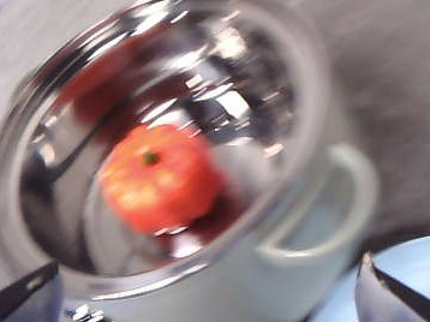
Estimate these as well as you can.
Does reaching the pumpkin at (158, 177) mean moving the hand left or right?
It's left for the pumpkin at (158, 177).
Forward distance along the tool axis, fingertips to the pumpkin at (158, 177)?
That'd be 21.0 centimeters.
